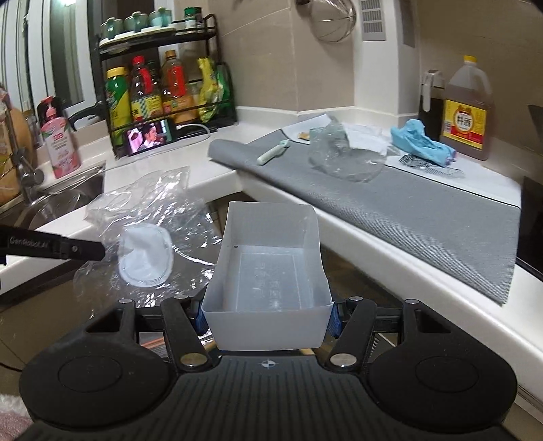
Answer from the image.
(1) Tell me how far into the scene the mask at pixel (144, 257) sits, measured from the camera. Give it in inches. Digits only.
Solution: 8.4
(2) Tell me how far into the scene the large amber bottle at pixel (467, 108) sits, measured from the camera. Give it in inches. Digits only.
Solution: 16.3
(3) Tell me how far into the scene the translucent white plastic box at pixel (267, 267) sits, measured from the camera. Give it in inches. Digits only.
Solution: 6.5
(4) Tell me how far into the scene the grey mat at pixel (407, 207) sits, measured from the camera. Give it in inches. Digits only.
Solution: 10.2
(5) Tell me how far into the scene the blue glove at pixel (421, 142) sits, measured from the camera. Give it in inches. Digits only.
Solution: 15.1
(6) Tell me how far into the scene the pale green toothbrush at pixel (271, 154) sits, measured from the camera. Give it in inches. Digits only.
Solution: 15.3
